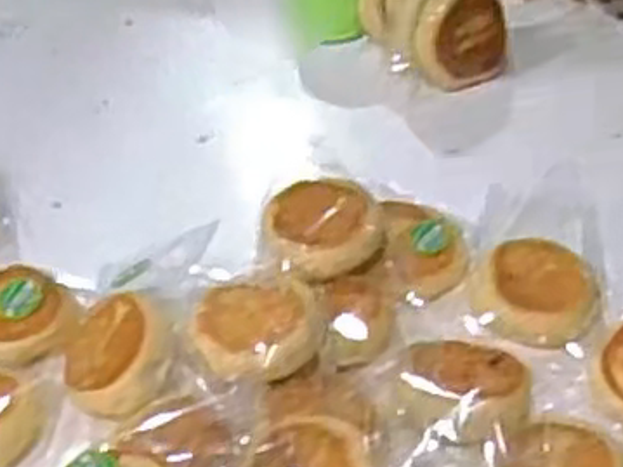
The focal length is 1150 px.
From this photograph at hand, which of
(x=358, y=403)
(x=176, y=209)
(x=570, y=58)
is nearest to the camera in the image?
(x=358, y=403)

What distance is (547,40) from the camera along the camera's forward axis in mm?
1124

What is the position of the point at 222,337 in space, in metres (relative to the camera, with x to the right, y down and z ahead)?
(-0.063, 0.074, 0.809)

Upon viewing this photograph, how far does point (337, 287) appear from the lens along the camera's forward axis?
2.746 ft

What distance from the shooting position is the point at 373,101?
107.6cm

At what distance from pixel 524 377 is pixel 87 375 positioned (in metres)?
0.311

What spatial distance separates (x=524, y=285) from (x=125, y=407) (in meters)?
0.311

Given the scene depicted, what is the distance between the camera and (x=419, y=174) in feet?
3.406

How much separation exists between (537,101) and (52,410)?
0.527 meters

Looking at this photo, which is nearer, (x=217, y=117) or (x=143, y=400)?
(x=143, y=400)

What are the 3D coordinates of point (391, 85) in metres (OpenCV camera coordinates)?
(0.073, -0.136, 1.081)

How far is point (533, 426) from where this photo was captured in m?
0.772

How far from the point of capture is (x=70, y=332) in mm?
837

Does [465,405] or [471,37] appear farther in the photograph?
[471,37]

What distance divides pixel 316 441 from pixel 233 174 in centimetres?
33.9

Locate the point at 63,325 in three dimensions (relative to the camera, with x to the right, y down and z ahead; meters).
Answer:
(-0.184, 0.068, 0.841)

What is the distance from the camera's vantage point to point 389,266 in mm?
889

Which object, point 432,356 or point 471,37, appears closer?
point 432,356

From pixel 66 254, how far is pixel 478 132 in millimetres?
384

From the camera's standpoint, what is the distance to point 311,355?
2.544 feet

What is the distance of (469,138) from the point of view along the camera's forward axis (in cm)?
105.4

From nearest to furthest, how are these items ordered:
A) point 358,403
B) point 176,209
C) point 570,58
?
point 358,403
point 176,209
point 570,58

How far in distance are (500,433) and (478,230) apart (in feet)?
0.689
